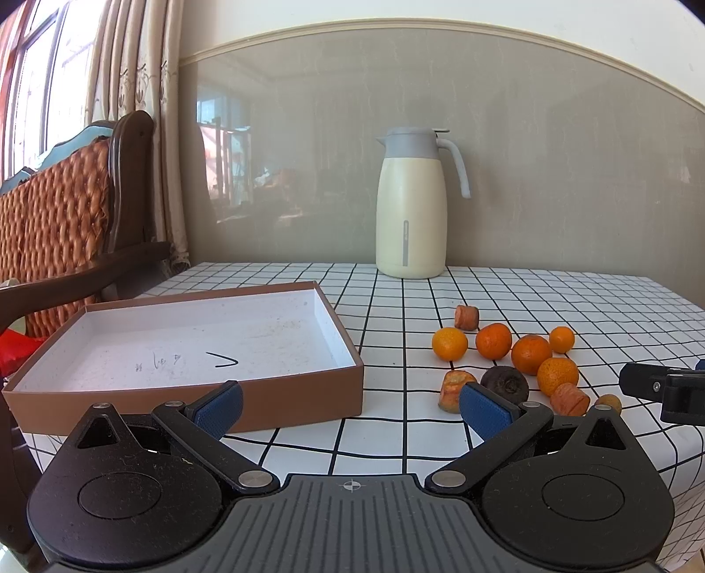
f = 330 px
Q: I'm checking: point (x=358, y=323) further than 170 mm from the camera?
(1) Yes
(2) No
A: (1)
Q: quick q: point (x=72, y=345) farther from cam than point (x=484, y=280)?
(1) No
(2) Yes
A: (1)
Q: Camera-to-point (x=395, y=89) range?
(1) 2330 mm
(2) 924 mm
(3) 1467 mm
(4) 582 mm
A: (4)
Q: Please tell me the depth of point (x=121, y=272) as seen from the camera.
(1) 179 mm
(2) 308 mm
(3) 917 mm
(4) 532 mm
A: (4)
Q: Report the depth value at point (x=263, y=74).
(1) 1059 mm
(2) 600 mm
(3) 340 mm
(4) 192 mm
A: (2)
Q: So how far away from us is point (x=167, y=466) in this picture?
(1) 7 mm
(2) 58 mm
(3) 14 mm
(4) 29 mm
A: (2)
